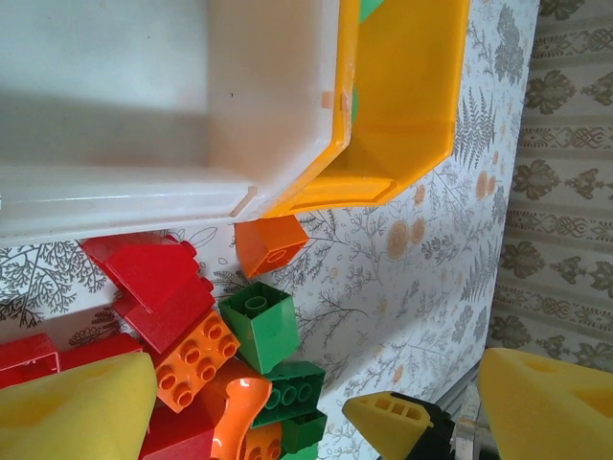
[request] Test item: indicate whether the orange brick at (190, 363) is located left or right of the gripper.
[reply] Left.
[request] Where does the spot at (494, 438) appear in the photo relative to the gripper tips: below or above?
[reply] Below.
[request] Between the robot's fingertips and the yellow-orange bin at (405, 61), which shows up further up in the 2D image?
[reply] The yellow-orange bin at (405, 61).
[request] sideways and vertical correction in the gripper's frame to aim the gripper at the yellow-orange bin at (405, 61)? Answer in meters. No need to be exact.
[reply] Right: 0.06m; up: 0.07m.
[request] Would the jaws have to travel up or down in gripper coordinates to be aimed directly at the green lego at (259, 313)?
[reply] Down.
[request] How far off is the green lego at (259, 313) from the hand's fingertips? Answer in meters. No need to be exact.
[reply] 0.12m.
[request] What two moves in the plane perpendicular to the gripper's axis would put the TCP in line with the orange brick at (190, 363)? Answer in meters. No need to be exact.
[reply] Left: 0.06m; down: 0.07m.
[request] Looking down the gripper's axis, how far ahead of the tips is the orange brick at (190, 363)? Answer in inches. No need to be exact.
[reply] 3in.
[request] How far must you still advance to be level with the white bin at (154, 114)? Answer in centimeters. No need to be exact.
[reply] 11cm.
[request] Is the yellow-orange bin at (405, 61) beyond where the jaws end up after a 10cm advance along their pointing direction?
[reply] Yes.
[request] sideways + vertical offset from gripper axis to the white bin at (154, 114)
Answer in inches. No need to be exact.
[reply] Left: 3in; up: 2in.
